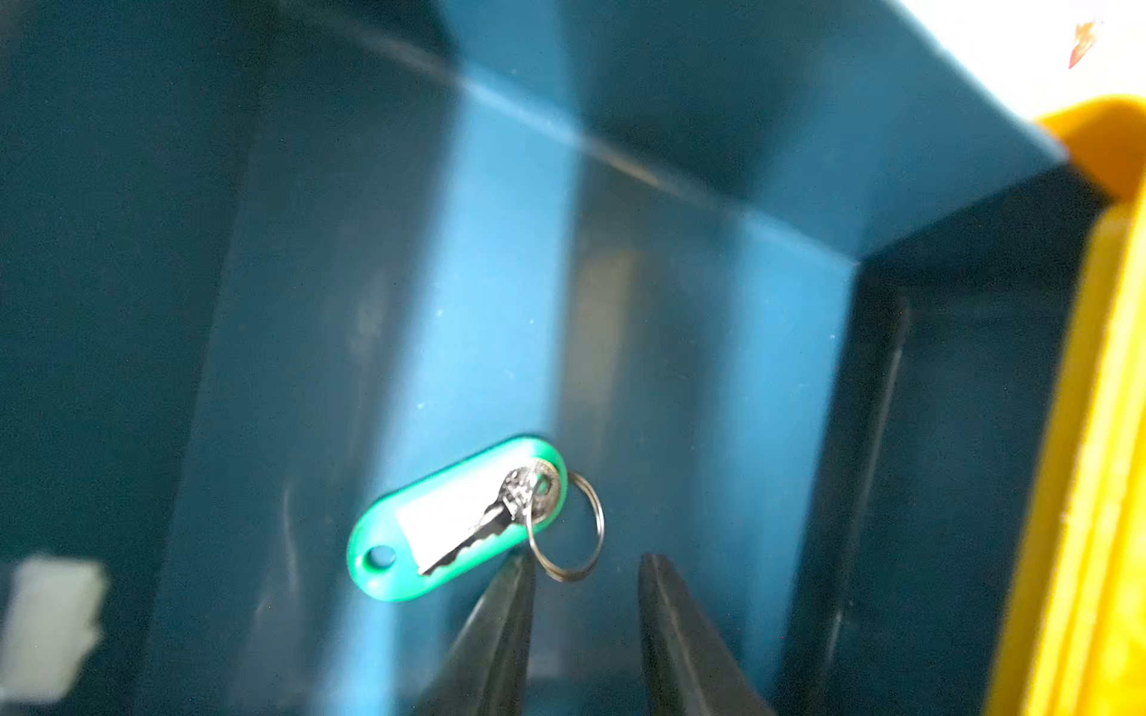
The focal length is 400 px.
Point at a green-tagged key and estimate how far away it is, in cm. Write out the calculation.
Pixel: (451, 520)
Edge pixels: (436, 472), (478, 564)
Size in the image = √((478 − 436)² + (564 − 472)²) = 101 px
Real size ≈ 2.1 cm
Depth = focal length × real size / size in the image = 400 × 2.1 / 101 = 8.3 cm
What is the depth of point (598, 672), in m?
0.107
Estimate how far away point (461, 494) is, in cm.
8.6
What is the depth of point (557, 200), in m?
0.094
